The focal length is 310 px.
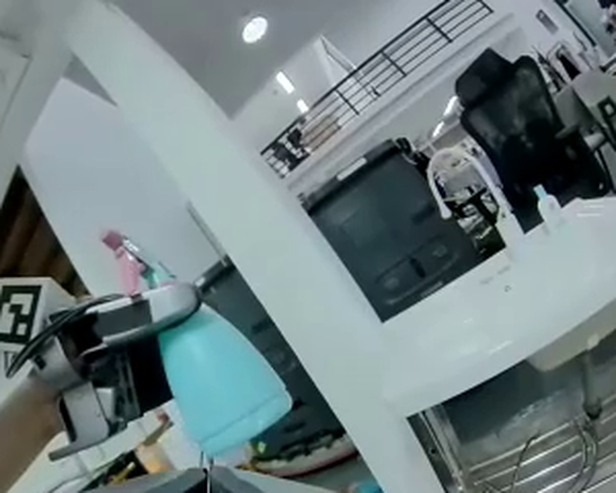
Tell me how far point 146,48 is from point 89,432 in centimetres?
110.1

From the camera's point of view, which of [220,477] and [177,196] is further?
[177,196]

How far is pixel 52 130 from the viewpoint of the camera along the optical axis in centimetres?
157.8

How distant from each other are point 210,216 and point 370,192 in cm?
68.7

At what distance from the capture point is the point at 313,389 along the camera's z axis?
1.171 metres

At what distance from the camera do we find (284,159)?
6.735 meters

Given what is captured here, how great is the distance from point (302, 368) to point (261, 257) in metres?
0.584

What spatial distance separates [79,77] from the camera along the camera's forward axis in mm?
2462

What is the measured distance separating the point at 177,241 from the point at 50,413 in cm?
204.2

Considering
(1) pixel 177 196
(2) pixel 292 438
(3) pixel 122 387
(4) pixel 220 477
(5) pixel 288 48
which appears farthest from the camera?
(5) pixel 288 48

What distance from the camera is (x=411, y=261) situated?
4.111ft

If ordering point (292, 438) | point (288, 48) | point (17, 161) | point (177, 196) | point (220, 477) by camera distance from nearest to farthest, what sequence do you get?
1. point (220, 477)
2. point (292, 438)
3. point (17, 161)
4. point (177, 196)
5. point (288, 48)

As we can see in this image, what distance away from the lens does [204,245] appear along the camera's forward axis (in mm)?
2381

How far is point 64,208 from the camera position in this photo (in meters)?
1.304

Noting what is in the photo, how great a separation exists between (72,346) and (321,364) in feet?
2.307

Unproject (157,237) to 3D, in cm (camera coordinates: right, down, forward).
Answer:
(-96.7, -9.2, 189.1)

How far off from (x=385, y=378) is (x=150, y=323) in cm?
52.6

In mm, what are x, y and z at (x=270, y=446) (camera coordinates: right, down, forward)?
(-125, 875, 1195)

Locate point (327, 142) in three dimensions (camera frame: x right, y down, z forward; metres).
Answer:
(0.428, -2.051, 6.444)

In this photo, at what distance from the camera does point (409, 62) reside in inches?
240.91

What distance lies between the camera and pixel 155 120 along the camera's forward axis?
86.4cm

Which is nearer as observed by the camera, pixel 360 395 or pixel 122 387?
pixel 122 387

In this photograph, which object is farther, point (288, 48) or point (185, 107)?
point (288, 48)
